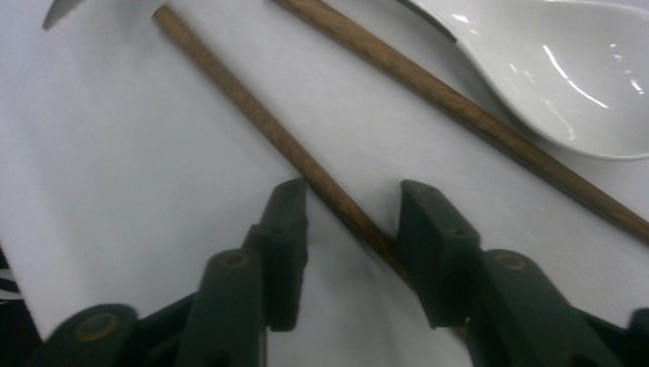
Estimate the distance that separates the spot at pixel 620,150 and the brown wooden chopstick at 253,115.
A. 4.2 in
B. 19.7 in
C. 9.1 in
A
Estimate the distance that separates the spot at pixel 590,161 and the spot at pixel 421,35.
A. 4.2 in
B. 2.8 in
B
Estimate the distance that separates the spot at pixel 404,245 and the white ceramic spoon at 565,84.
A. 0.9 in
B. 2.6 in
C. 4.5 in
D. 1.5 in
B
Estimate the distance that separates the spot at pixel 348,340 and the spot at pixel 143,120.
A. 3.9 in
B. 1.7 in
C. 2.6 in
A
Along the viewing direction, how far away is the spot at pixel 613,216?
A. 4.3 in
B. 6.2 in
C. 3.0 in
A
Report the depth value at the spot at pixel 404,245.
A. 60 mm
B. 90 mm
B
